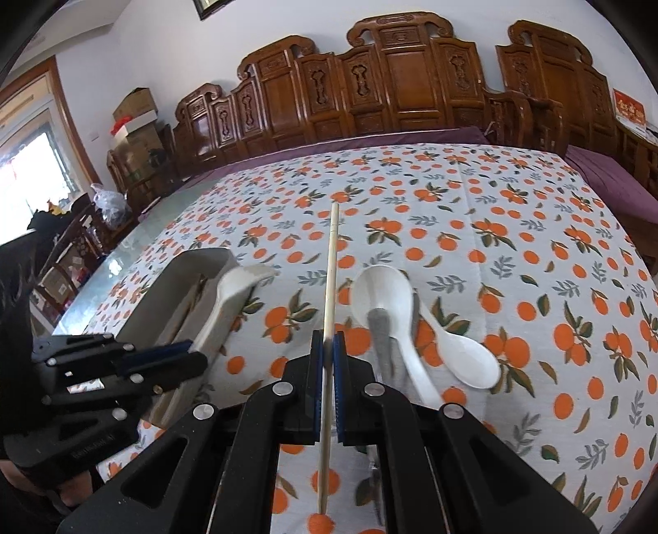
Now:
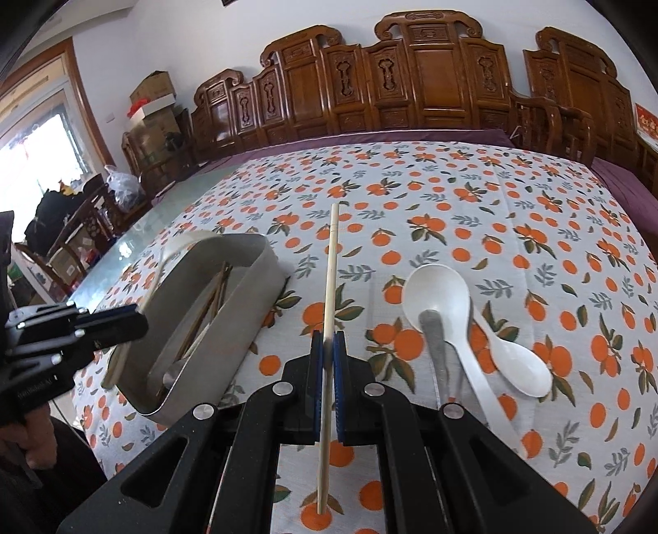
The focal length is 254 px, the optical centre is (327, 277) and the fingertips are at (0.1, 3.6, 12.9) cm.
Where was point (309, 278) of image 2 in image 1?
[272, 285]
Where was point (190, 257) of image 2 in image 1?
[169, 272]
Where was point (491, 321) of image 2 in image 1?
[440, 316]
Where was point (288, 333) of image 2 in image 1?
[252, 336]
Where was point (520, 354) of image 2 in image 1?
[467, 347]
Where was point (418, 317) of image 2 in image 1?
[365, 316]
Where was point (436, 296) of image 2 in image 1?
[381, 295]
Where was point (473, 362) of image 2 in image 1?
[414, 356]
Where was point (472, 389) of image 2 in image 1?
[412, 382]
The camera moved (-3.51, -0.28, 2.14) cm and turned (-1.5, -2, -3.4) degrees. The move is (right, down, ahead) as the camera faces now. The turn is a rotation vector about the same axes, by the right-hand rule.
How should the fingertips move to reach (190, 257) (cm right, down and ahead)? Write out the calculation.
In image 1: (169, 272)
Lens distortion: too large to triangulate
Depth ≈ 28.1 cm
Right of the camera ≈ -17.1 cm
Down from the camera ≈ -2.4 cm
From the fingertips = (right, down, depth) − fingertips = (-17.1, -2.4, 28.1) − (0.1, 3.6, 12.9) = (-17.2, -6.0, 15.2) cm
Would the fingertips close on that exact spot? no
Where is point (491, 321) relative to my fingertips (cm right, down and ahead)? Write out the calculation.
In image 1: (440, 316)
Lens distortion: too large to triangulate
Depth ≈ 17.9 cm
Right of the camera ≈ 13.7 cm
Down from the camera ≈ 3.7 cm
From the fingertips = (right, down, depth) − fingertips = (13.7, 3.7, 17.9) − (0.1, 3.6, 12.9) = (13.6, 0.1, 5.0) cm
Would the fingertips close on that exact spot? no
